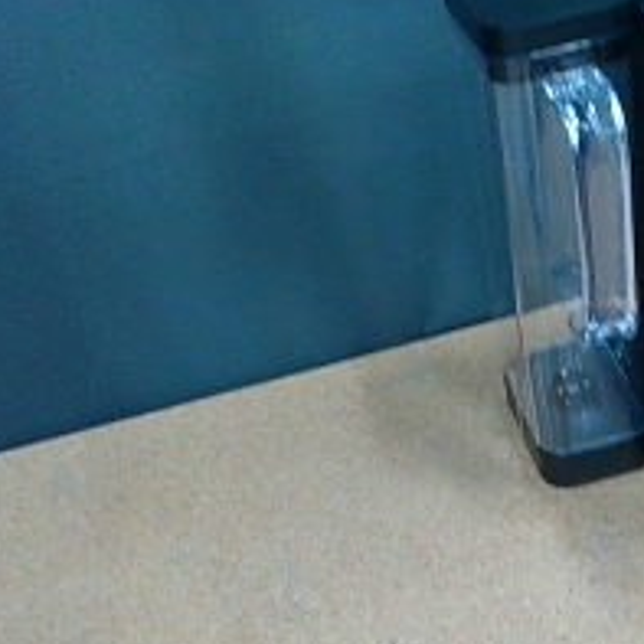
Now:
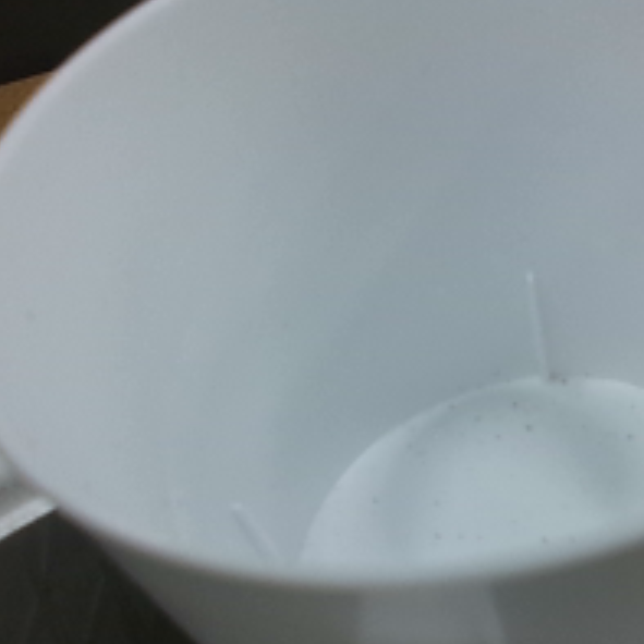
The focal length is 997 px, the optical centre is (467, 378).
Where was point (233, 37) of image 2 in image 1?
out of view
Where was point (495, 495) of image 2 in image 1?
out of view
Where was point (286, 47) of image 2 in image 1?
out of view
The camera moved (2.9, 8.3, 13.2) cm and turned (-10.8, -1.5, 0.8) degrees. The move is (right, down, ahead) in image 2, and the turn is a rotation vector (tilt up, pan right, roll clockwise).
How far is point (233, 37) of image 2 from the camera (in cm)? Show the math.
Match in image 1: out of view, so can't triangulate
Depth by eye ≈ 8.9 cm
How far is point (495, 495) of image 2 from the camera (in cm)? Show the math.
Match in image 1: out of view, so can't triangulate
Depth by eye ≈ 12.1 cm
